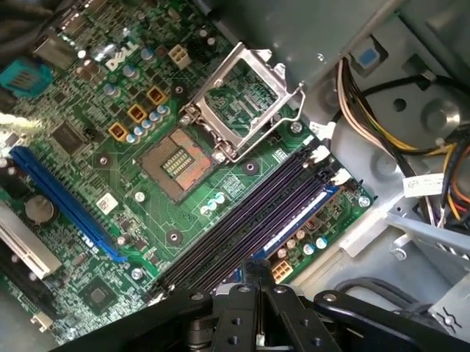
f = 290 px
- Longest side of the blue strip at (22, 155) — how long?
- close to 0.109 m
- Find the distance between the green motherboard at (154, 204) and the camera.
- That's 0.211 m.
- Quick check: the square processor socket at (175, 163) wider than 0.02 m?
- Yes
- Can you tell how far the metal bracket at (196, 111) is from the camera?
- Looks like 0.204 m.
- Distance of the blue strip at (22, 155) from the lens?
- I'd estimate 0.199 m.
